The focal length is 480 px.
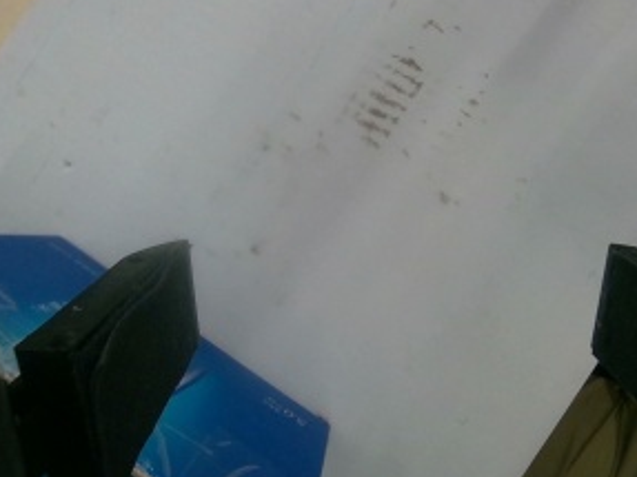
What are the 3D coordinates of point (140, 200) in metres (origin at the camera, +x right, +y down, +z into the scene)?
(-0.132, -0.028, 0.368)

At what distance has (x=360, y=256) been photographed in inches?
14.05

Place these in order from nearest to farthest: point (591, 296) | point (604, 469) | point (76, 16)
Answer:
point (591, 296), point (76, 16), point (604, 469)

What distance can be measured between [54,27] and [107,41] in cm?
4.3

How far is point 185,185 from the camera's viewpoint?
0.365m

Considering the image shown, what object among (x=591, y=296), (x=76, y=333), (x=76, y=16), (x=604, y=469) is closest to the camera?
(x=76, y=333)

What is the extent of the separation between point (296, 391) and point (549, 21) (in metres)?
0.336

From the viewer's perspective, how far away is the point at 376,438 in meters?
0.355

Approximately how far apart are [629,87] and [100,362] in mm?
405

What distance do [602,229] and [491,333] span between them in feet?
0.374

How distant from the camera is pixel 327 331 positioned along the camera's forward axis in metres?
0.358

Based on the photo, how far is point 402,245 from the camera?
13.98 inches

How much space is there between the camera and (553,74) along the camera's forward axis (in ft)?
1.144

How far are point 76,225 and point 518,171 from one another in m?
0.333

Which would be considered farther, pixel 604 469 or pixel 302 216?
pixel 604 469

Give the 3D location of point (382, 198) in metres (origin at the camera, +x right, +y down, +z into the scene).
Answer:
(0.048, -0.030, 0.356)

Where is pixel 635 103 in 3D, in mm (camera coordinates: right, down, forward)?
(239, -102, 345)

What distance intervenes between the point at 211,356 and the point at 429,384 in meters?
0.158

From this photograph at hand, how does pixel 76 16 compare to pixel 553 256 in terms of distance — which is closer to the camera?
pixel 553 256

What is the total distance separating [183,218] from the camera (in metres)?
0.365

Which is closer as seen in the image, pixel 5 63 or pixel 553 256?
pixel 553 256

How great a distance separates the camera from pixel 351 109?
358 millimetres

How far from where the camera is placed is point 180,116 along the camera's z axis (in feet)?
1.202
